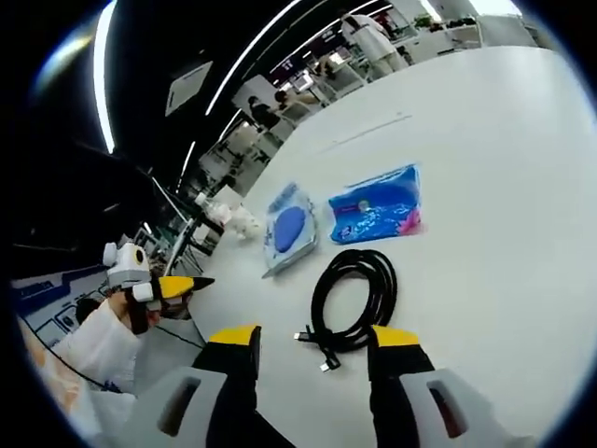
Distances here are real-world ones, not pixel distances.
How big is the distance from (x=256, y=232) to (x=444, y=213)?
409 millimetres

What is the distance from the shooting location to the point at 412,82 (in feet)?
1.381

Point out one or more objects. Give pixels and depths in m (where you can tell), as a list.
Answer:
- small packet (378, 205): 0.240 m
- cable (354, 297)
- large packet (289, 229): 0.358 m

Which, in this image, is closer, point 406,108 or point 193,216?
point 406,108

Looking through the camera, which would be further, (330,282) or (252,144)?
(252,144)

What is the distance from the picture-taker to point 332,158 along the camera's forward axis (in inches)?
17.38

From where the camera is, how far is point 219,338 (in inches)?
3.11

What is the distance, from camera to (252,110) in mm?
2886

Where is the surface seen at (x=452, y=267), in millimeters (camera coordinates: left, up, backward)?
(-125, -29, -138)

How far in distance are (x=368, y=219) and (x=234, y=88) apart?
602.3 centimetres

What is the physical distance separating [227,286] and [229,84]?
5.637m

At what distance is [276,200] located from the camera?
44.1cm

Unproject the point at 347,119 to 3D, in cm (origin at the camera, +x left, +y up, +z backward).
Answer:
(-11.9, 37.3, -55.7)

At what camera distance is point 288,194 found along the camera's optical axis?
42.6 centimetres

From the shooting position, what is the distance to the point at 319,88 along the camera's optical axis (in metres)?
2.962

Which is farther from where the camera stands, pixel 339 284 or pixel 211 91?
pixel 211 91

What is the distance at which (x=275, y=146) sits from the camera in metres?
3.929

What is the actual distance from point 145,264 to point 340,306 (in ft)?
1.048
